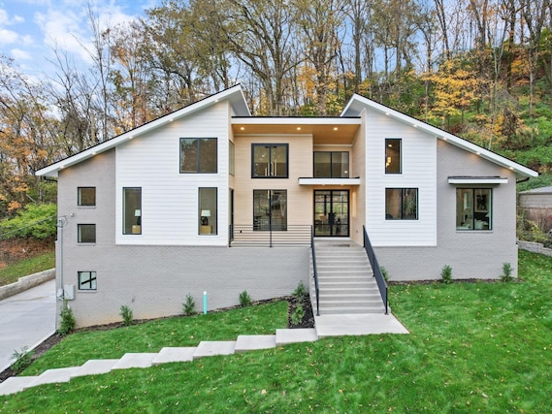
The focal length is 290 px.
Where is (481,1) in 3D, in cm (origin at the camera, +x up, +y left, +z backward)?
(1498, -1502, -2046)

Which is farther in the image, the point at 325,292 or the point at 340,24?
the point at 340,24

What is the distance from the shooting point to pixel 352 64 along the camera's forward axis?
23.3 meters

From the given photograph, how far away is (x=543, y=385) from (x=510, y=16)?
2625 centimetres

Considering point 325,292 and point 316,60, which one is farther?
point 316,60

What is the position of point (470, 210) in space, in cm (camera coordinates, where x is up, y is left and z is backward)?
(-15, -742, -1068)

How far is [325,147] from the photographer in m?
13.7

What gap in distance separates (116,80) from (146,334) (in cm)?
1975

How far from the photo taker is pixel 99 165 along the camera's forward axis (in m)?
11.0

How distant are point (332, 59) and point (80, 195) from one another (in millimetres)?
18845

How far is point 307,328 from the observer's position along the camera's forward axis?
25.1ft

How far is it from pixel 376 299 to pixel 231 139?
26.7ft

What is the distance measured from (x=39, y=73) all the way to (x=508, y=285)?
30268mm

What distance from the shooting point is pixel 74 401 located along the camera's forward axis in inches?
227

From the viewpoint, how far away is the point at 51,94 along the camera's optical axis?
22.1 meters

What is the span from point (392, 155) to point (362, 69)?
15143 millimetres

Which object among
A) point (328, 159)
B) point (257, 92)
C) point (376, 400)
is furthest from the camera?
point (257, 92)

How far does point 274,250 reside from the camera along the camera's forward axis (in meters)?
10.6

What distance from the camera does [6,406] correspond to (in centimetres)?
603

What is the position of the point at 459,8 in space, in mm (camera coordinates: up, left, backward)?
(15142, -14002, -21446)

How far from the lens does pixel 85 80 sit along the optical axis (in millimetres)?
21725

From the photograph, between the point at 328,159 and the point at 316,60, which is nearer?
the point at 328,159

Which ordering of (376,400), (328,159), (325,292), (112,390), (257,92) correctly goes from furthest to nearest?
(257,92), (328,159), (325,292), (112,390), (376,400)
